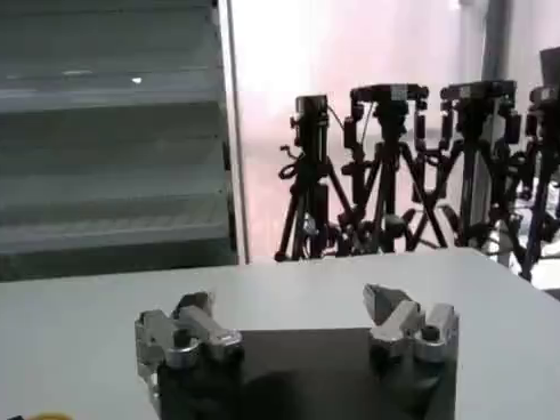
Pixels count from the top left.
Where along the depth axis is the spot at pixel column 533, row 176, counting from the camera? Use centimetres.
132 cm
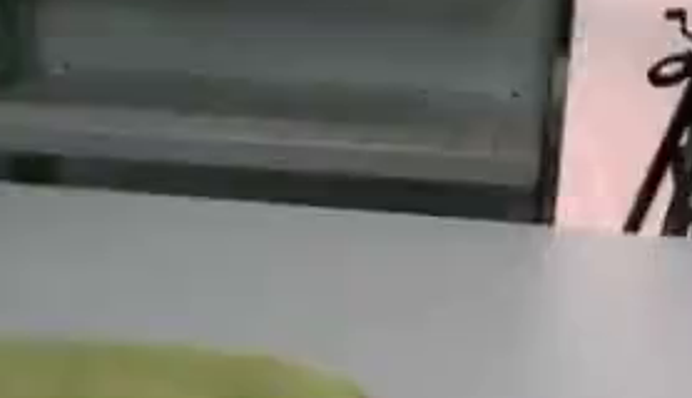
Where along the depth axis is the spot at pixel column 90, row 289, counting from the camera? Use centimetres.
52 cm
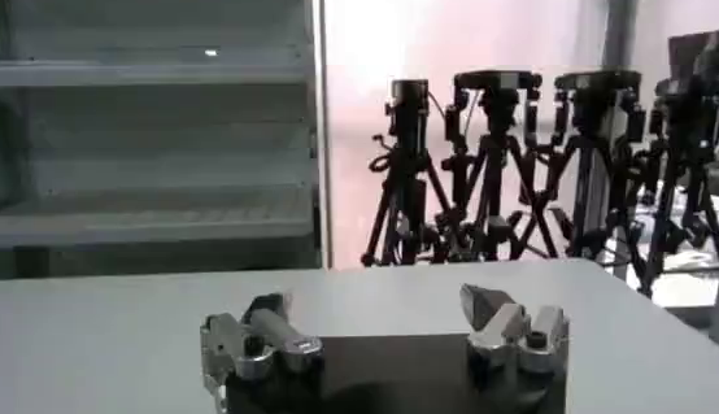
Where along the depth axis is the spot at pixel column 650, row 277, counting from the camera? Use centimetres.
123 cm
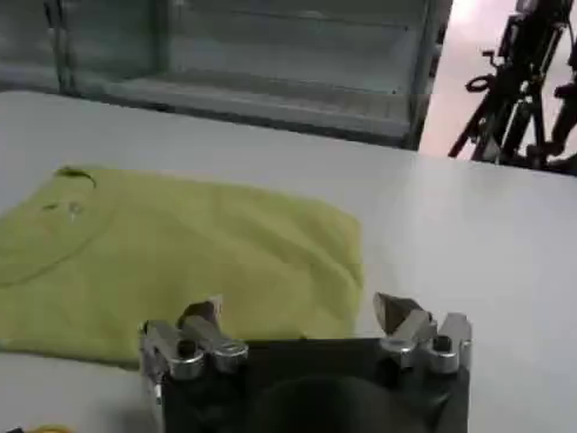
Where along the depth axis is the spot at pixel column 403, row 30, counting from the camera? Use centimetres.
123 cm
